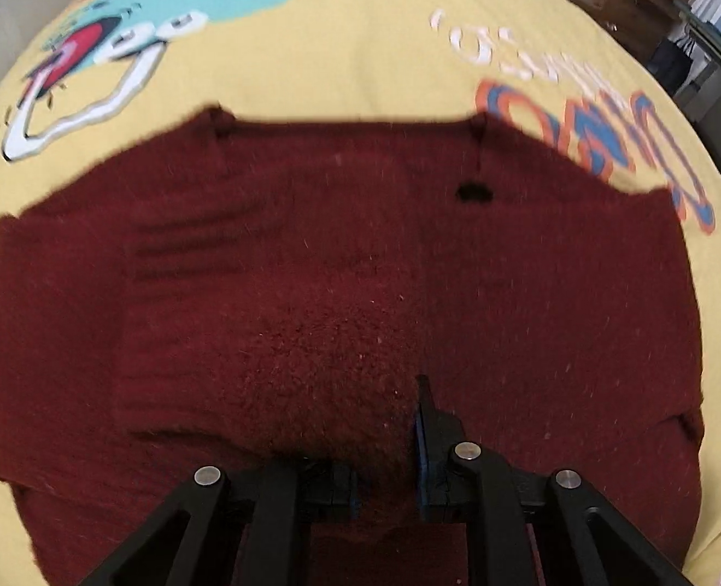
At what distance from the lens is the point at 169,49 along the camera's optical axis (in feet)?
0.75

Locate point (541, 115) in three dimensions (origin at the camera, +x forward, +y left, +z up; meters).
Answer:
(0.223, -0.149, 0.150)

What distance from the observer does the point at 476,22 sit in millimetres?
284

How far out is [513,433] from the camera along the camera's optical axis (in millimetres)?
141

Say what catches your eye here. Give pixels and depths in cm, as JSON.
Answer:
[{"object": "sweater sleeve", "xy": [302, 356], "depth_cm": 8.7}, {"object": "yellow dinosaur bedspread", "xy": [328, 66], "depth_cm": 21.9}, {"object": "dark red knitted sweater", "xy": [492, 279], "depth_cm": 16.4}]

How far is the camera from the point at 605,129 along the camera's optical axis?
0.775 feet

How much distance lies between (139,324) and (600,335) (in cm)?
23.7

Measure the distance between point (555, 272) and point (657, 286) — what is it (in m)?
0.09

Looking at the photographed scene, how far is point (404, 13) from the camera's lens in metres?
0.27

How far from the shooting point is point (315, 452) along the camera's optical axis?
2.96 inches

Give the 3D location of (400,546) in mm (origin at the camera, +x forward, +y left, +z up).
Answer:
(121, -16, -116)

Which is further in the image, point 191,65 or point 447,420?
point 191,65

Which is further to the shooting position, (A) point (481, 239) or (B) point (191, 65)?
(B) point (191, 65)

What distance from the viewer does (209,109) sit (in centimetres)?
16.4

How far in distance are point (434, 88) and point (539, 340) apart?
196mm

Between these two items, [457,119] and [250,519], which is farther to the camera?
[457,119]

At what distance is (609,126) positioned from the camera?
241 mm

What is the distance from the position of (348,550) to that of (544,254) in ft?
0.61
